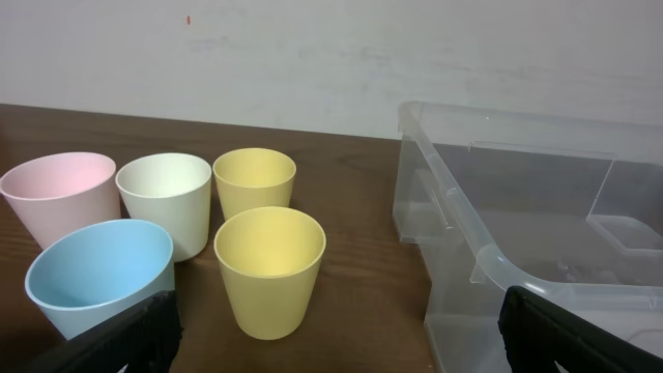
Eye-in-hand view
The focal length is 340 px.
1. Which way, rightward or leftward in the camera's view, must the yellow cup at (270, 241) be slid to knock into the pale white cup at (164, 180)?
leftward
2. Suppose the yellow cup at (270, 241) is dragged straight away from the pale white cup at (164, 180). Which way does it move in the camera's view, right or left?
right
